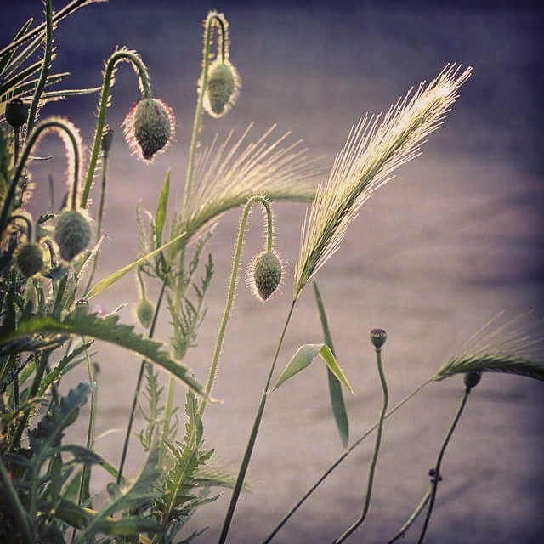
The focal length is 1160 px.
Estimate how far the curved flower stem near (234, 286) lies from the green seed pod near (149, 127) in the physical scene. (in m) 0.064 m
